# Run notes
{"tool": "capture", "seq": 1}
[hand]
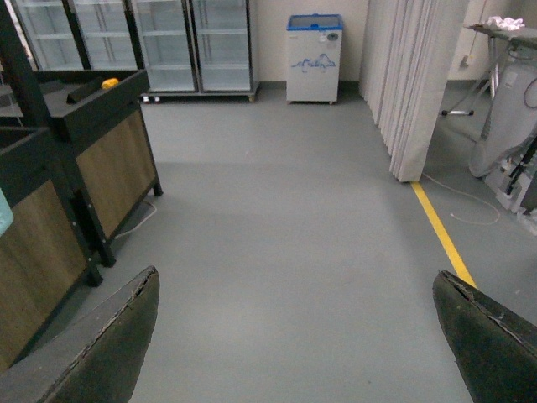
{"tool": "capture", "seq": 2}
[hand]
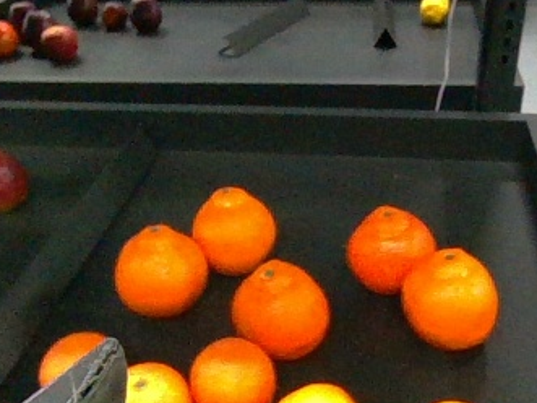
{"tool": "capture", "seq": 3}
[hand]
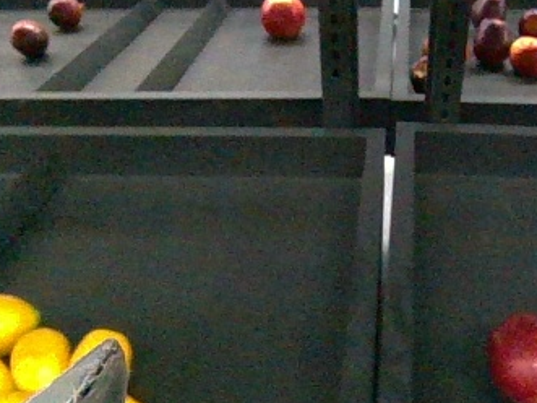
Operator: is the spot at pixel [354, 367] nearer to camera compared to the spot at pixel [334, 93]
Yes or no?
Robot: Yes.
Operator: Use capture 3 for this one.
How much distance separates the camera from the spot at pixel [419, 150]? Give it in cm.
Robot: 90.1 centimetres from the camera.
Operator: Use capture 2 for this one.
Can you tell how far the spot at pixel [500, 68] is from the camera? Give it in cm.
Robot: It's about 96.9 centimetres away.
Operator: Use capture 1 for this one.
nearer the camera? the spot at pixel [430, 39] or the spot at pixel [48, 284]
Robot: The spot at pixel [48, 284] is closer.
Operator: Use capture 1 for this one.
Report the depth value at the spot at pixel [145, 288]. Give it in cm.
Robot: 8.8 centimetres or so.
